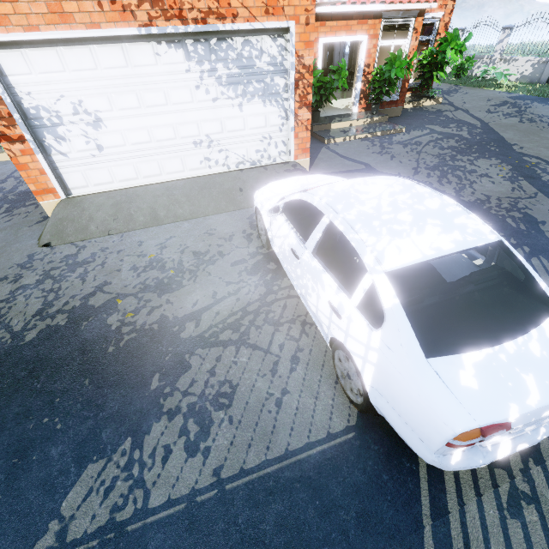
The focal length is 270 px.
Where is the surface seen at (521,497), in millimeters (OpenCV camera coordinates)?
(1881, 1692, 2086)

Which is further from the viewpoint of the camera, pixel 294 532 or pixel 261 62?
pixel 261 62

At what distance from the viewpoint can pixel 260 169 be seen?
257 inches

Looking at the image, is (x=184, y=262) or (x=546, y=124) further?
(x=546, y=124)

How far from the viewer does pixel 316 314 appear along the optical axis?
2984 millimetres

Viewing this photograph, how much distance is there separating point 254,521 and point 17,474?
2056 mm

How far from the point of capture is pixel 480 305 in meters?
2.16

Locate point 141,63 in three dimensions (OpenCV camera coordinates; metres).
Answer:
(-2.38, -3.76, 4.90)

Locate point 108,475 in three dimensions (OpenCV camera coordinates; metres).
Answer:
(-1.39, 1.68, 2.30)

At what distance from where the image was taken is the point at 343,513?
6.75 feet

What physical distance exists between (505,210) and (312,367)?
16.9 ft

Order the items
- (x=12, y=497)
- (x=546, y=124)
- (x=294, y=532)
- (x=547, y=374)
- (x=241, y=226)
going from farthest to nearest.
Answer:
(x=546, y=124), (x=241, y=226), (x=12, y=497), (x=294, y=532), (x=547, y=374)

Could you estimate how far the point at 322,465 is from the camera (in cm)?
229

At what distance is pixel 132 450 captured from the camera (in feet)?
7.98

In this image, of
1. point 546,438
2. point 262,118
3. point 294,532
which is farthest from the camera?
point 262,118

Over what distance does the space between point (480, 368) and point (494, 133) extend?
34.9 ft

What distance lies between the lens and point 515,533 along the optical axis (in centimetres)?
194

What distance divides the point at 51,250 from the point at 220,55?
4.74 meters

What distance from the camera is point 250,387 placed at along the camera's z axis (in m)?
2.83

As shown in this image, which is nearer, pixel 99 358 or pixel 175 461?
pixel 175 461

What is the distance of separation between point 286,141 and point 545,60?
17911 millimetres

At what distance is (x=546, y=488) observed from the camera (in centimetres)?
212

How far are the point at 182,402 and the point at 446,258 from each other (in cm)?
333
